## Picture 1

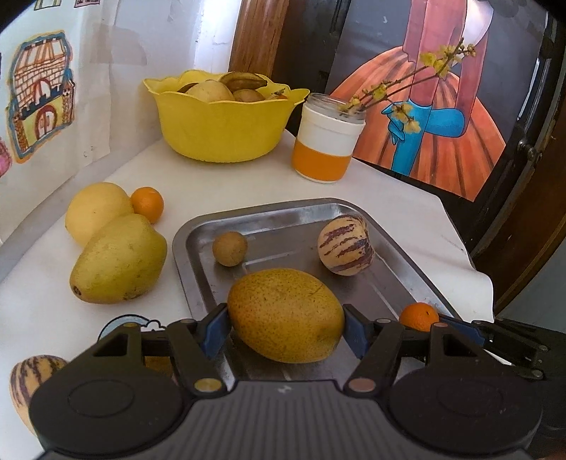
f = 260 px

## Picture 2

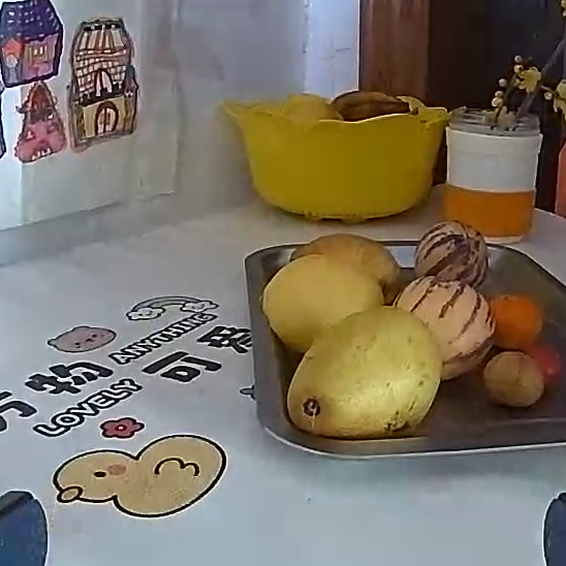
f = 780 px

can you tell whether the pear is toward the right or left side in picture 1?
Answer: left
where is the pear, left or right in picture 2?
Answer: right
